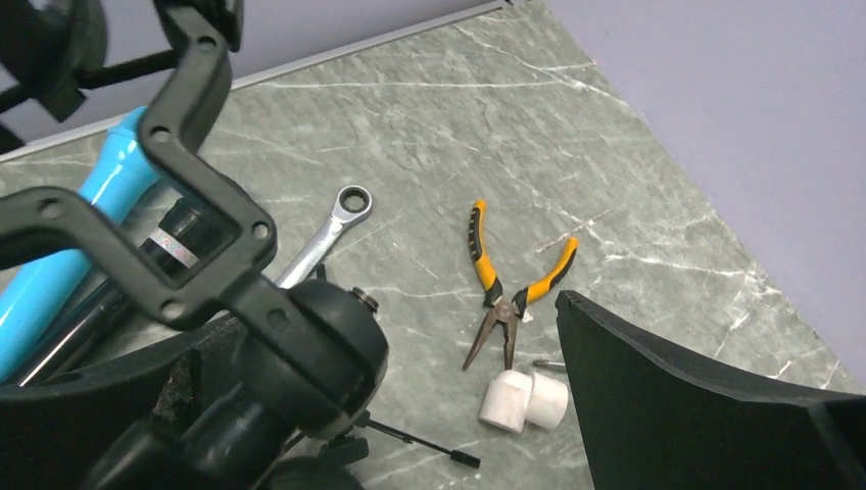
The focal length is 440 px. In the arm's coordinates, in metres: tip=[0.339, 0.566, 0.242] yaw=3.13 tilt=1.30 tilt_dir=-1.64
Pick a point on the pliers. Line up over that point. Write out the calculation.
Pliers: at (507, 311)
Going straight down, the gripper lands at: (380, 382)
Error right in the image ≈ 0.104 m
Error up in the image ≈ 0.060 m
Image right, in the arm's axes = (cos(yaw), sin(yaw)) = (cos(3.13), sin(3.13)) = (-1.000, 0.012)
Image up, in the arm's axes = (-sin(yaw), cos(yaw)) = (-0.012, -1.000)
Move = error right · image right + error up · image up = 0.104 · (-1.000, 0.012) + 0.060 · (-0.012, -1.000) = (-0.105, -0.059) m
Target = tip + move = (0.339, 0.566) + (-0.105, -0.059) = (0.234, 0.507) m
Length of the move = √((-0.105)² + (-0.059)²) = 0.120 m
Already lined up (within 0.02 m)? 0.120 ≥ 0.02, so no
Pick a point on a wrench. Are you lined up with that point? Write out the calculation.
Wrench: at (347, 214)
Going straight down, the gripper lands at: (380, 382)
Error right in the image ≈ -0.037 m
Error up in the image ≈ 0.138 m
Image right, in the arm's axes = (cos(yaw), sin(yaw)) = (cos(3.13), sin(3.13)) = (-1.000, 0.012)
Image up, in the arm's axes = (-sin(yaw), cos(yaw)) = (-0.012, -1.000)
Move = error right · image right + error up · image up = -0.037 · (-1.000, 0.012) + 0.138 · (-0.012, -1.000) = (0.035, -0.138) m
Target = tip + move = (0.339, 0.566) + (0.035, -0.138) = (0.374, 0.428) m
Length of the move = √(0.035² + (-0.138)²) = 0.142 m
Lined up (within 0.02 m)? 0.142 ≥ 0.02, so no
